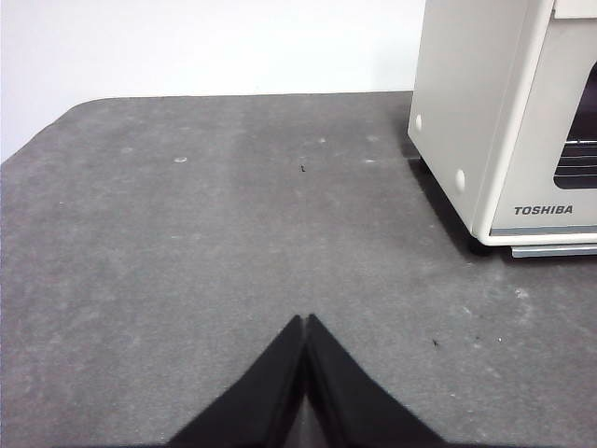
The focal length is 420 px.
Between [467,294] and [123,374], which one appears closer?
[123,374]

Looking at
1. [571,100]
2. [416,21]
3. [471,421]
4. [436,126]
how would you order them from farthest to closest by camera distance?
[416,21] → [436,126] → [571,100] → [471,421]

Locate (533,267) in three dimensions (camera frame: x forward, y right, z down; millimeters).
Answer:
(327, 175, 33)

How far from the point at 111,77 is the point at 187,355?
563 mm

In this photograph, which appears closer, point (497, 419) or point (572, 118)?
point (497, 419)

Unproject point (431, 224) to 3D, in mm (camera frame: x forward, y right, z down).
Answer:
(379, 112, 0)

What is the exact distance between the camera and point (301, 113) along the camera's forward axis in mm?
630

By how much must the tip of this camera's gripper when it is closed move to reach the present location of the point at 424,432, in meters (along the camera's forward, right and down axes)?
(-0.057, 0.018, 0.003)

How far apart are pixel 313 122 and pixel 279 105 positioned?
0.323 feet

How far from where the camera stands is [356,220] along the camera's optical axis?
0.385m

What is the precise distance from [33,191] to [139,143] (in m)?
0.142

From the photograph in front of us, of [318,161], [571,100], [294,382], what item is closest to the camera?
[294,382]

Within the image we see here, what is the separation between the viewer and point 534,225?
0.303 meters

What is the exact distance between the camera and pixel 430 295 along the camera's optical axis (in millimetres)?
303

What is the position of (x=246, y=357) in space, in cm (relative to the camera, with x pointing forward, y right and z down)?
(25.9, -3.6, 8.1)

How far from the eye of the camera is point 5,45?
2.059 feet

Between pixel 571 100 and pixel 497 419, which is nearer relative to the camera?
pixel 497 419

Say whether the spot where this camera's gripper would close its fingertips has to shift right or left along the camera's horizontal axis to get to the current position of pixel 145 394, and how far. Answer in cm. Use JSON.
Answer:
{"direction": "left", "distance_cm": 9.0}

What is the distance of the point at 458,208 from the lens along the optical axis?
13.21 inches

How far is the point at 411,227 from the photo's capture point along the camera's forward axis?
37.5 centimetres

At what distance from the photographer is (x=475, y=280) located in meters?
0.316

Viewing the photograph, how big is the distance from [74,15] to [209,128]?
26.8 centimetres

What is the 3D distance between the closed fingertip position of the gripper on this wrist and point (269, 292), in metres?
0.187

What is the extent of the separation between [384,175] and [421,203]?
0.064 m

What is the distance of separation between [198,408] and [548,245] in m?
0.267

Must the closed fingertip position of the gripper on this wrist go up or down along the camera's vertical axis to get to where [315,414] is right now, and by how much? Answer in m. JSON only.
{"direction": "down", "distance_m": 0.073}

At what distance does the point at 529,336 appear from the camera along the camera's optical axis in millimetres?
271
